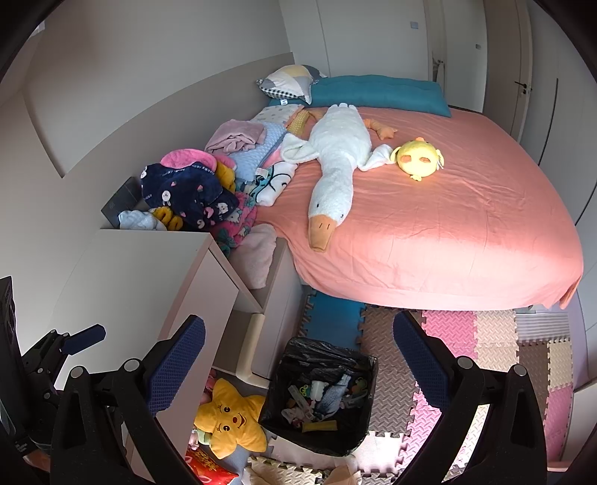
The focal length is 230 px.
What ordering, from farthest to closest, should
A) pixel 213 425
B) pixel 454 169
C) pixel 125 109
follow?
pixel 454 169 → pixel 213 425 → pixel 125 109

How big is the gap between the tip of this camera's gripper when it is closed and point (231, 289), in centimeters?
37.7

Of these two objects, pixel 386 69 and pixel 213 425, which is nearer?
pixel 213 425

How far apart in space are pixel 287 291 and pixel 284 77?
1524mm

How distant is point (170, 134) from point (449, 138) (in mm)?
1433

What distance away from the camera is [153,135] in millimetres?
671

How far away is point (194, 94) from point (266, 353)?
114.6 cm

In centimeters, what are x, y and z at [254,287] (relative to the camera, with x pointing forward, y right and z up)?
(66.7, -13.1, -10.8)

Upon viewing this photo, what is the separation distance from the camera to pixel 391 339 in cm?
88.2

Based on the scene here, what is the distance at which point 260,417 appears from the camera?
60.1 centimetres

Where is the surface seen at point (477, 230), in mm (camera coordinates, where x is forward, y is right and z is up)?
(614, 621, 70)

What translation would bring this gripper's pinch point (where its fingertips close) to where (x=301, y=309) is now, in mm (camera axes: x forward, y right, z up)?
(910, 12, -236)

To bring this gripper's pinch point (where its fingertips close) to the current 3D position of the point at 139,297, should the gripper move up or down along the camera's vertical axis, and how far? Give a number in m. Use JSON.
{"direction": "down", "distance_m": 0.043}

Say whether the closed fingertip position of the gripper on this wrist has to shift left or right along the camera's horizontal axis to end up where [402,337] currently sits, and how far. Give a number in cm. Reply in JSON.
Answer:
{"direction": "right", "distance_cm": 5.0}

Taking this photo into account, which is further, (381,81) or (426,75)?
(426,75)

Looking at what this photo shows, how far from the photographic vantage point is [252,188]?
803 mm

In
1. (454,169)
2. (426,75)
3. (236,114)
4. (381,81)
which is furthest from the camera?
(426,75)

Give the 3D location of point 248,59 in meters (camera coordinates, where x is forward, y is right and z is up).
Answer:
(1.172, -0.354, 1.361)

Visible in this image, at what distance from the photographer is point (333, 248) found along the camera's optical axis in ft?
2.459

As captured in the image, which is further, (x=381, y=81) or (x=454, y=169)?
(x=381, y=81)

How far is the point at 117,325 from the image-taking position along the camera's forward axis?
0.949 feet

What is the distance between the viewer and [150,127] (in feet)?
2.106

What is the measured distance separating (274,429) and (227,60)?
1.810 meters

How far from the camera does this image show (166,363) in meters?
0.074

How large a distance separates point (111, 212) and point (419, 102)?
188.5 cm

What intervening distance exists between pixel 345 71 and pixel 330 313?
254.8cm

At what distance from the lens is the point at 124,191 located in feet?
1.947
